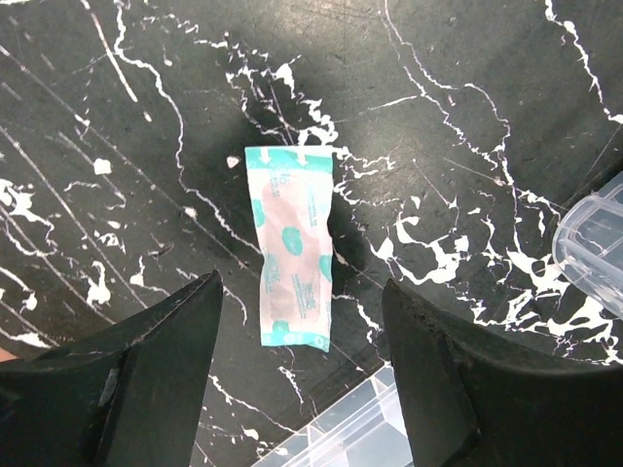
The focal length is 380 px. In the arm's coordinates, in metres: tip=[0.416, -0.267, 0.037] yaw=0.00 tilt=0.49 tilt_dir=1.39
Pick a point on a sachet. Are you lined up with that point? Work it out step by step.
Sachet: pixel (292, 255)
Going straight down, the gripper lands at: (298, 273)
Gap right in the picture: about -0.002 m
Gap up in the picture: about 0.008 m
Picture right, in the arm's axes = (cos(yaw), sin(yaw)) = (cos(0.00), sin(0.00)) = (1.000, 0.000)
Picture up, in the arm's axes = (-sin(yaw), cos(yaw)) = (0.000, 1.000)
Move = gap right * picture right + gap up * picture up = -0.002 * (1.000, 0.000) + 0.008 * (0.000, 1.000) = (-0.002, 0.008) m
New position = tip + move = (0.416, -0.267) + (-0.002, 0.008) = (0.414, -0.259) m
Length of the move = sqrt((-0.002)^2 + 0.008^2) = 0.008 m
Lined up (within 0.02 m)? 0.008 < 0.02, so yes
